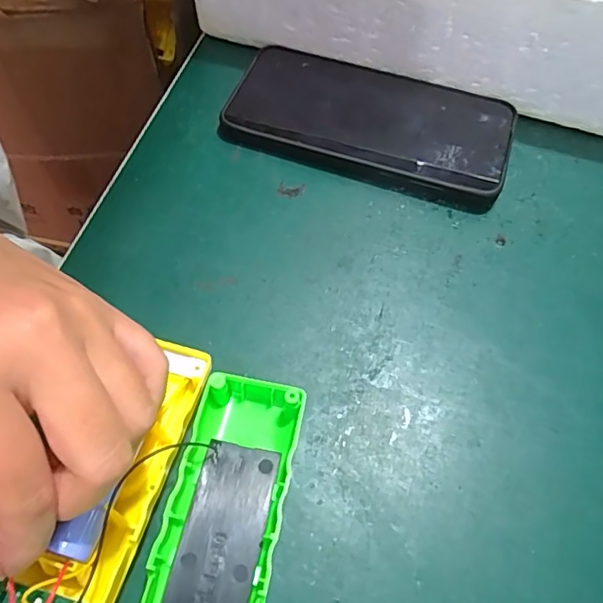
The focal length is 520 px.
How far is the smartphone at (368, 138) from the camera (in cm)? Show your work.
Edges: (231, 93), (508, 161)
Actual size parallel to the image plane ~ 17.2 cm
Size in the image = sqrt((508 - 231)**2 + (161 - 93)**2) = 285 px
Depth = focal length * actual size / size in the image = 520 * 17.2 / 285 = 31.4 cm
